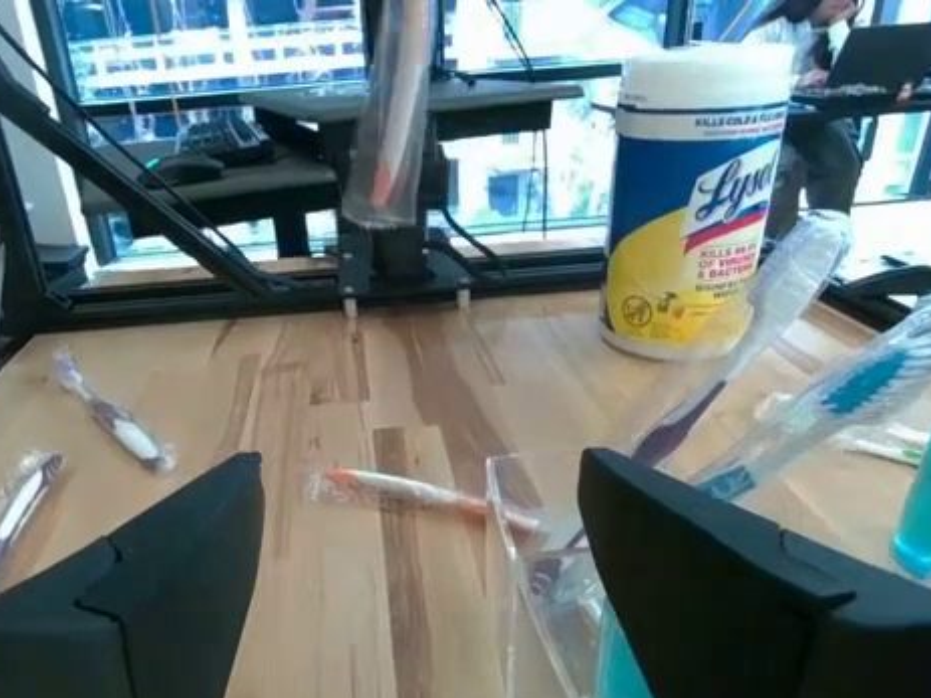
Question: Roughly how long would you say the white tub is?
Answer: It's 21.3 centimetres long.

